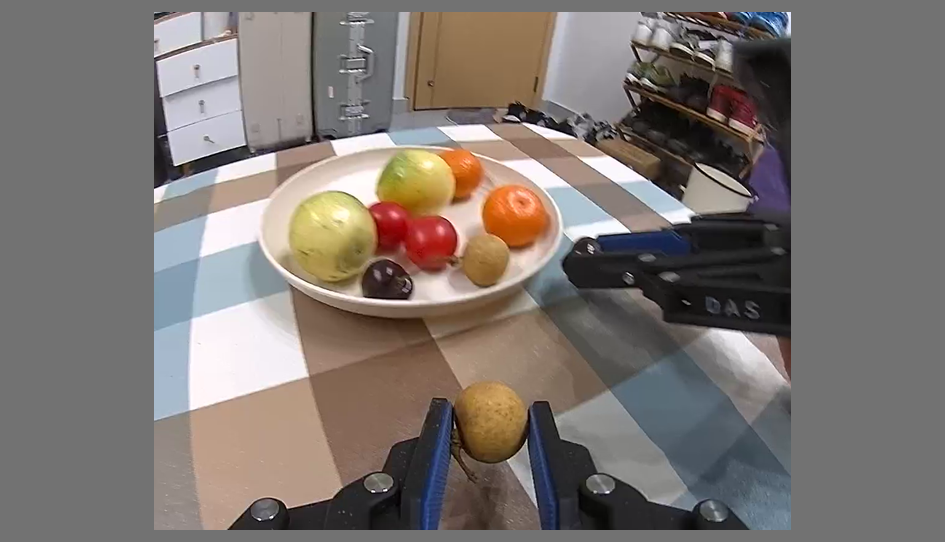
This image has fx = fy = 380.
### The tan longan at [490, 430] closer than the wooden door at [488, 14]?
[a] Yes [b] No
a

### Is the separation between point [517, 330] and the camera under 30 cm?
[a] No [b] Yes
b

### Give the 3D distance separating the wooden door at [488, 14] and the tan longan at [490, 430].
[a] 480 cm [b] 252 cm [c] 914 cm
b

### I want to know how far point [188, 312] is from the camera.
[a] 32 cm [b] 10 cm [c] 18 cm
c

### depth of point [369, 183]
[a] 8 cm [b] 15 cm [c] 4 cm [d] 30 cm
d

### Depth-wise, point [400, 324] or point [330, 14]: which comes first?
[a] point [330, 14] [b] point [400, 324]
b

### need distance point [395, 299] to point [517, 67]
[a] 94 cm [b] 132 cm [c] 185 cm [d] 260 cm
d

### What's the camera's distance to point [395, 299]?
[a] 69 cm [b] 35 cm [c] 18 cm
c

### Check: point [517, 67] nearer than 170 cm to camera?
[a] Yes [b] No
b

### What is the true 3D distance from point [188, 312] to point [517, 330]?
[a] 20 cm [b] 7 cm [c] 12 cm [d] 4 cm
a

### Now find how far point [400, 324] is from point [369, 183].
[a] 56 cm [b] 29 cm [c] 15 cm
c

